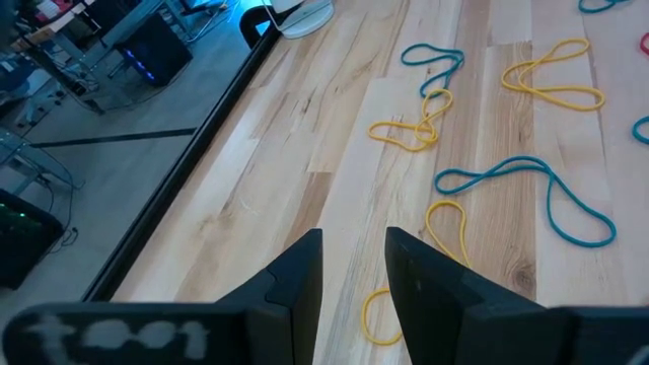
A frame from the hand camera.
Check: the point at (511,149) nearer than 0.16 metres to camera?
no
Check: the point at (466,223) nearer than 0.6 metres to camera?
yes
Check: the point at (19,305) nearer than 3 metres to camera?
yes
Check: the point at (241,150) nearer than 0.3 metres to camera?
no
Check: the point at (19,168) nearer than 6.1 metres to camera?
yes
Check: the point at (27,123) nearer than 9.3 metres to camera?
yes
